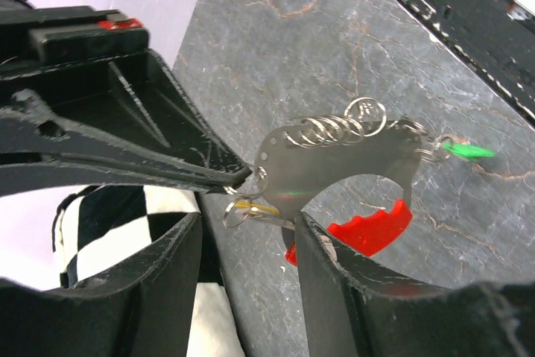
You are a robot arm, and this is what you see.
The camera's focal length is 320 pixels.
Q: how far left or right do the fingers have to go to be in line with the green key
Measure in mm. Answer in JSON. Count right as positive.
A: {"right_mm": 192}
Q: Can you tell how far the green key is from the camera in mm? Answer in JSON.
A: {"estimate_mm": 278}
